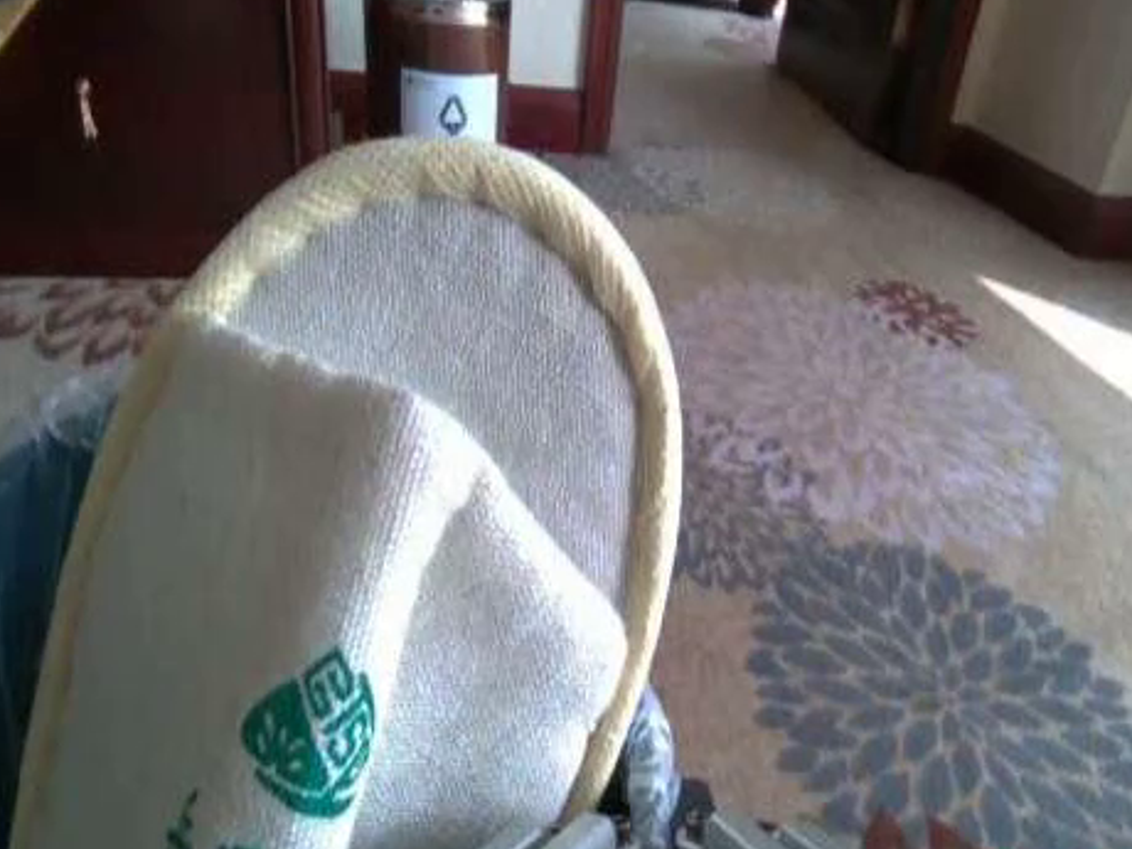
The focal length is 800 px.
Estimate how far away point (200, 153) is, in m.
1.007
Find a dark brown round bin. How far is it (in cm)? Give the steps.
Pixel: (439, 35)
Endpoints: (367, 51), (507, 56)
Size in pixels = √((507 - 367)² + (56 - 51)²) = 140 px
Actual size ≈ 19.6 cm
Distance from the camera = focal length × actual size / size in pixels = 800 × 19.6 / 140 = 112.0 cm
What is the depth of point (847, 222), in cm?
154.6
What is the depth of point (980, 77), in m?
1.808
